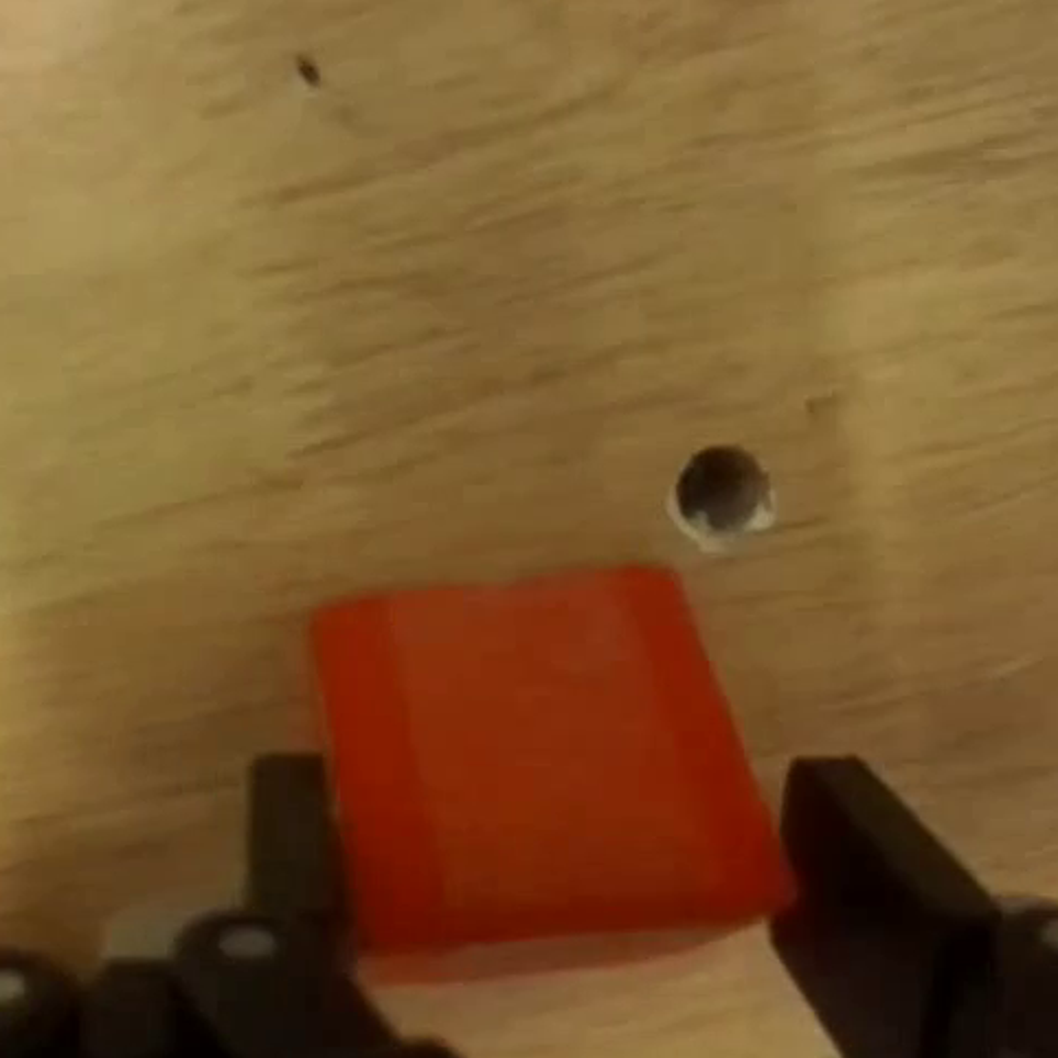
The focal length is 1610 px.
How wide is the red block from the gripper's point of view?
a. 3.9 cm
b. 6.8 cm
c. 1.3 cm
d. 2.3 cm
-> a
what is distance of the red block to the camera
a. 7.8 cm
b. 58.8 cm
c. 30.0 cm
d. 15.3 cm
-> d
